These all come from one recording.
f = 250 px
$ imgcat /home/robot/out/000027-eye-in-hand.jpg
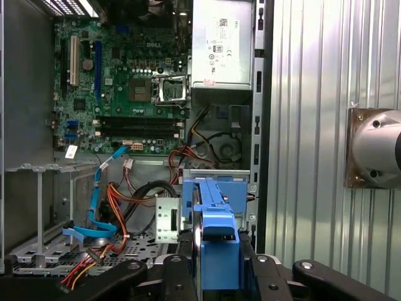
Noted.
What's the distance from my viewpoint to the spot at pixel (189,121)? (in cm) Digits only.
47.5
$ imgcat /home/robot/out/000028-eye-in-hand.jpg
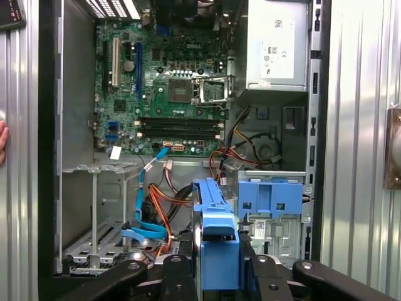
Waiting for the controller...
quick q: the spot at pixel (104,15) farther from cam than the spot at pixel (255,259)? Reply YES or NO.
YES
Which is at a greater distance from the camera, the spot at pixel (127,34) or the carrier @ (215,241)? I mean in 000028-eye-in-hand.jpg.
spot at pixel (127,34)
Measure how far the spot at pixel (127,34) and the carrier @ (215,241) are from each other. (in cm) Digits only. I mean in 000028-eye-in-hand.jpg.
45.4
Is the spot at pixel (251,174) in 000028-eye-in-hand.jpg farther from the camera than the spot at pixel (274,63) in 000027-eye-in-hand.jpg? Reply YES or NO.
NO
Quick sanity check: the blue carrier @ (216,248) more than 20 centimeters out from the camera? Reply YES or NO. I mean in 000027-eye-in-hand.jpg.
NO
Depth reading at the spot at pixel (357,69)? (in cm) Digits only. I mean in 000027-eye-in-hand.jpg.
48.5
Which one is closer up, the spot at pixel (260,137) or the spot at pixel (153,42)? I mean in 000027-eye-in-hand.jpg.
spot at pixel (260,137)
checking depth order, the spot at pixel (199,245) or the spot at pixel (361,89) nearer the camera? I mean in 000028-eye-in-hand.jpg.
spot at pixel (199,245)
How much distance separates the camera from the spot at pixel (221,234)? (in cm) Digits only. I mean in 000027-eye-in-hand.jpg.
13.7
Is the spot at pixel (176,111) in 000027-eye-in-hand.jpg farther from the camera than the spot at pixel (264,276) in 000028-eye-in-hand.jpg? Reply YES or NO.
YES
